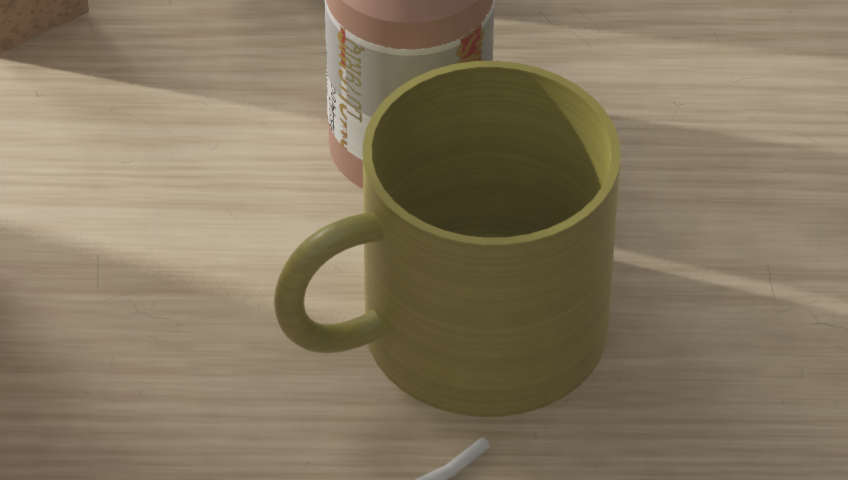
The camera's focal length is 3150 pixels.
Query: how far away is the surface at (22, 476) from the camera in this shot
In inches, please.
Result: 41
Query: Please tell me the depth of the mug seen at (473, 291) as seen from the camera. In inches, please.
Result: 40
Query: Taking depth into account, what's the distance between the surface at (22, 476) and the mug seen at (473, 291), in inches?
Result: 6
